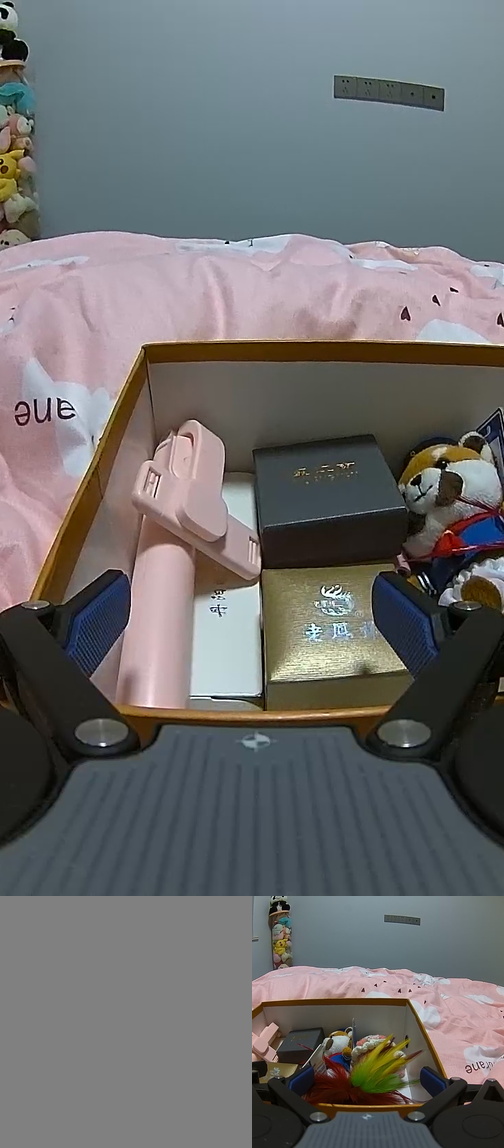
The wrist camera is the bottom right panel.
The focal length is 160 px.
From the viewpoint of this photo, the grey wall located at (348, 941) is 1810mm away.
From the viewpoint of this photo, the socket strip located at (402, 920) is 1682mm away.
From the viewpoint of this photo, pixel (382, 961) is 1903mm away.
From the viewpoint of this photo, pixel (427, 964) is 1890mm away.
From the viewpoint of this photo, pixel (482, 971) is 1871mm away.
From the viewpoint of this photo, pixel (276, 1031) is 283mm away.
